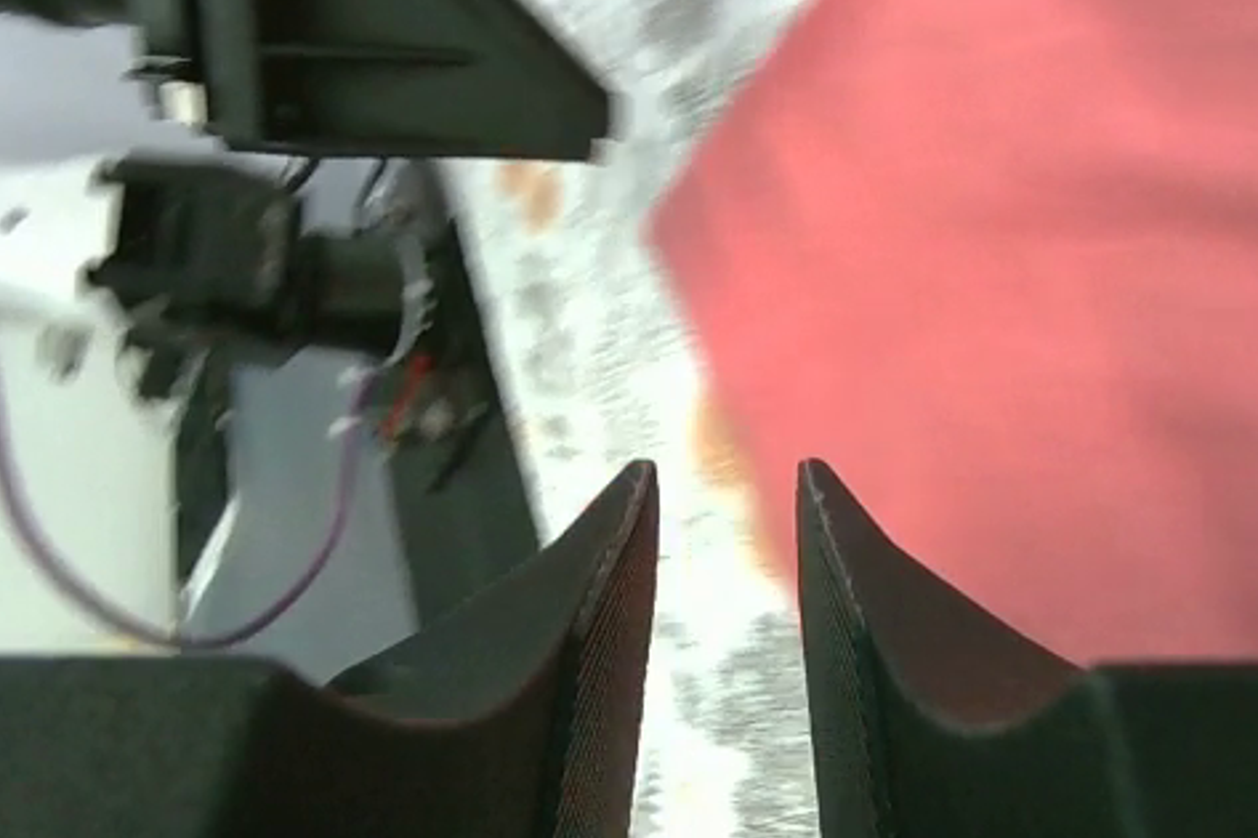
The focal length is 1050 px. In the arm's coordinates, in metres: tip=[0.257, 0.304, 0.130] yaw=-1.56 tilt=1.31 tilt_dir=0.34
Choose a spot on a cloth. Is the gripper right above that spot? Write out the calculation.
Cloth: at (1139, 227)
Where the gripper would land: (1135, 533)
Error right in the picture ≈ 0.010 m
Error up in the picture ≈ 0.064 m
Picture right, in the arm's axes = (cos(yaw), sin(yaw)) = (cos(-1.56), sin(-1.56)) = (0.011, -1.000)
Picture up, in the arm's axes = (-sin(yaw), cos(yaw)) = (1.000, 0.011)
Move = error right × picture right + error up × picture up = 0.010 × (0.011, -1.000) + 0.064 × (1.000, 0.011) = (0.064, -0.009) m
New position = tip + move = (0.257, 0.304) + (0.064, -0.009) = (0.321, 0.295) m
Length of the move = √(0.064² + (-0.009)²) = 0.065 m
Lined up (within 0.02 m)? 0.065 ≥ 0.02, so no
